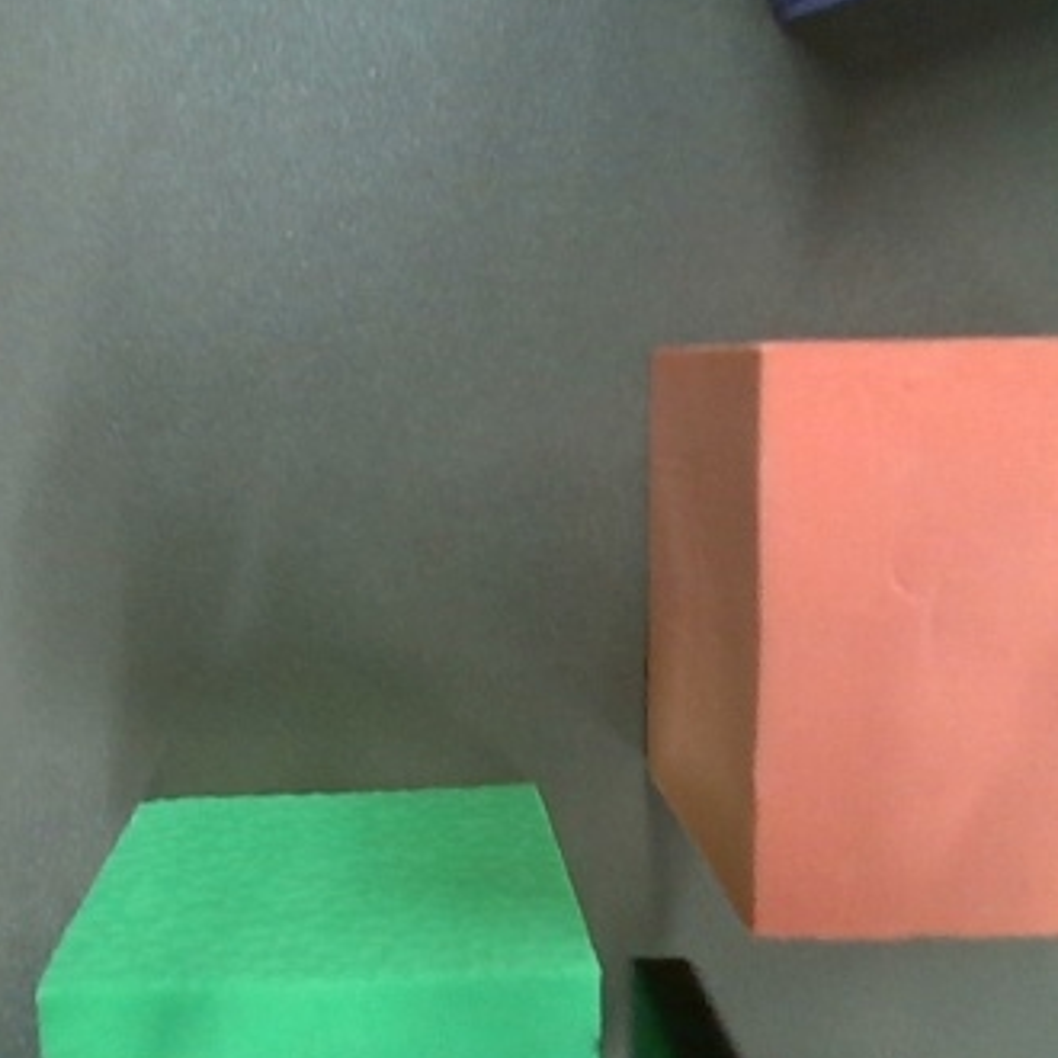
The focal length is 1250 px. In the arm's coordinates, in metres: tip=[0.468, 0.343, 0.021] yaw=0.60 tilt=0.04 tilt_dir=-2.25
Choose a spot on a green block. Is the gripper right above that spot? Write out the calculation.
Green block: at (322, 1056)
Spot straight below the gripper: (306, 995)
Offset right in the image ≈ 0.005 m
Offset up in the image ≈ 0.010 m, ignoring height (the point only appears below the landing spot because of the viewpoint)
Image right, in the arm's axes = (cos(yaw), sin(yaw)) = (cos(0.60), sin(0.60)) = (0.825, 0.565)
Image up, in the arm's axes = (-sin(yaw), cos(yaw)) = (-0.565, 0.825)
Move = offset right * image right + offset up * image up = 0.005 * (0.825, 0.565) + 0.010 * (-0.565, 0.825) = (-0.002, 0.011) m
New position = tip + move = (0.468, 0.343) + (-0.002, 0.011) = (0.466, 0.354) m
Distance to move = sqrt((-0.002)^2 + 0.011^2) = 0.011 m
Lined up (within 0.02 m)? 0.011 < 0.02, so yes
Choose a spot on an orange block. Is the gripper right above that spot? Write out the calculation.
Orange block: at (1008, 639)
Spot straight below the gripper: (306, 995)
Offset right in the image ≈ 0.074 m
Offset up in the image ≈ 0.053 m
Image right, in the arm's axes = (cos(yaw), sin(yaw)) = (cos(0.60), sin(0.60)) = (0.825, 0.565)
Image up, in the arm's axes = (-sin(yaw), cos(yaw)) = (-0.565, 0.825)
Move = offset right * image right + offset up * image up = 0.074 * (0.825, 0.565) + 0.053 * (-0.565, 0.825) = (0.031, 0.086) m
New position = tip + move = (0.468, 0.343) + (0.031, 0.086) = (0.499, 0.429) m
Distance to move = sqrt(0.031^2 + 0.086^2) = 0.091 m
Lined up (within 0.02 m)? 0.091 >= 0.02, so no
